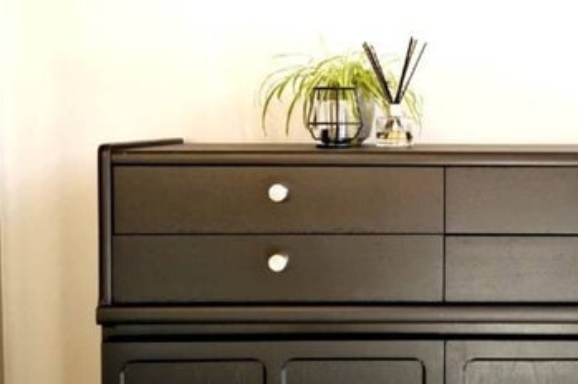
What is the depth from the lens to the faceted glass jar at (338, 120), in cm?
251.6
